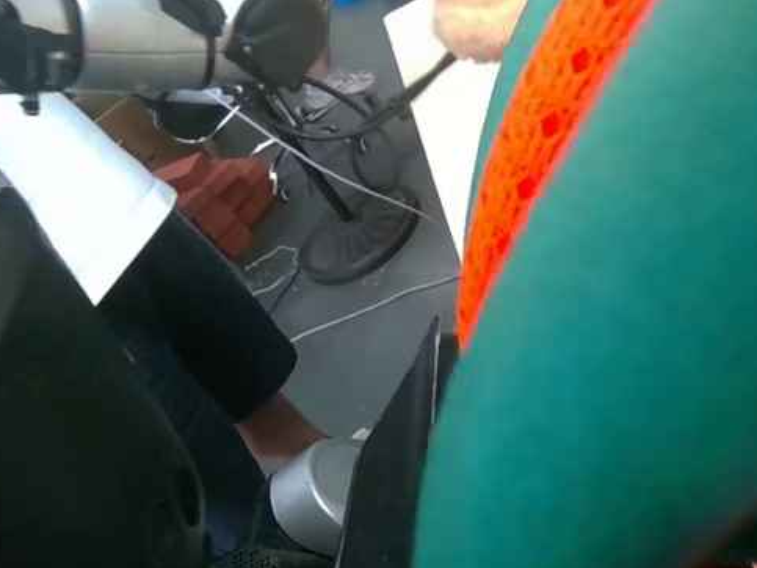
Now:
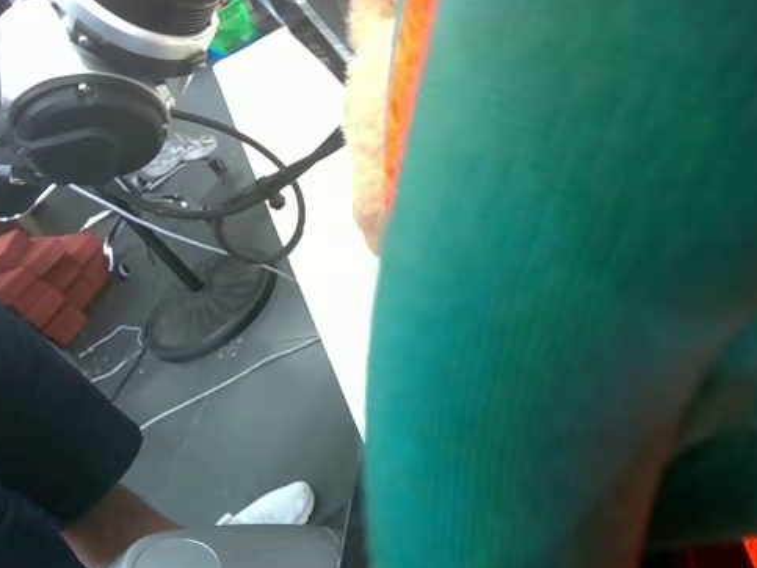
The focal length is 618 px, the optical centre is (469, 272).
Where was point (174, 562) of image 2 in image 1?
[336, 473]
